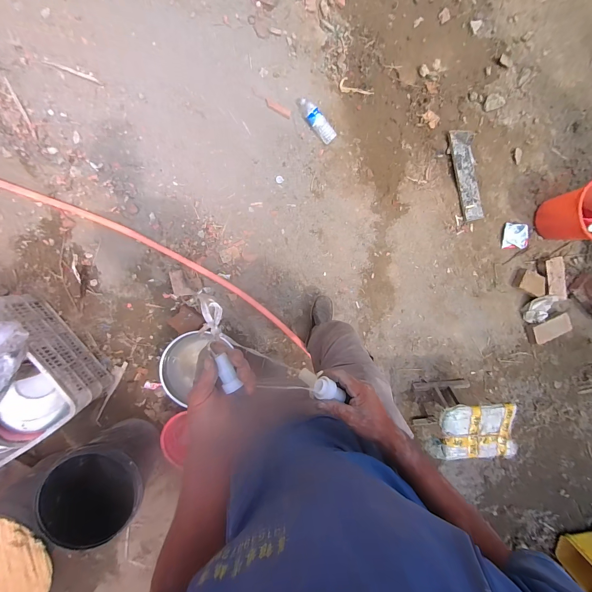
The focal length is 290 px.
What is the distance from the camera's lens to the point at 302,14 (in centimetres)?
127.6

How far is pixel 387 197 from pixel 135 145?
1126 millimetres

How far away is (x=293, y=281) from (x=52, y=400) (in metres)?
0.985

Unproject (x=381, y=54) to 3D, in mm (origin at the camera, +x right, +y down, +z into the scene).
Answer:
(404, -1137, 1382)

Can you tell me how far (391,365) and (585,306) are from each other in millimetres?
1091

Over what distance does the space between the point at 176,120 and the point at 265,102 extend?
38.7cm

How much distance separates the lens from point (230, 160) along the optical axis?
1.279 m

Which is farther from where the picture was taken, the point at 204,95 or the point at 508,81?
the point at 508,81

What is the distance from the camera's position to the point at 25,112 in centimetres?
114.3

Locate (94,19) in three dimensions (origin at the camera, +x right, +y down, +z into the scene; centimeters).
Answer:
(-77.6, -106.6, 112.8)

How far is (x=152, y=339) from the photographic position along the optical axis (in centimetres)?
129.9

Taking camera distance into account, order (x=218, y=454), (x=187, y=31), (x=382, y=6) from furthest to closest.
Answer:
(x=382, y=6) > (x=187, y=31) > (x=218, y=454)

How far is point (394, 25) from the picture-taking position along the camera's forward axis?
138.0 cm

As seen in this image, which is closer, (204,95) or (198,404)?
(198,404)

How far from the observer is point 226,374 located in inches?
16.58

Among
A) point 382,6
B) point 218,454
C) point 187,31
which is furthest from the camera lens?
point 382,6

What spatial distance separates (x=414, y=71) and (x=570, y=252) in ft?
4.061

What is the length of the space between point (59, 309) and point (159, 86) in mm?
1019

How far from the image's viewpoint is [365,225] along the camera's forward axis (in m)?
1.373

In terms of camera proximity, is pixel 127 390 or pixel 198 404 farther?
pixel 127 390

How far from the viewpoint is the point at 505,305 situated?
1501 mm

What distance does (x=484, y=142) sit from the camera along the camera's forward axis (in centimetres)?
146.5

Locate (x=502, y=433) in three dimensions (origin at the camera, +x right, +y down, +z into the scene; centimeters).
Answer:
(84.7, 56.1, 119.9)
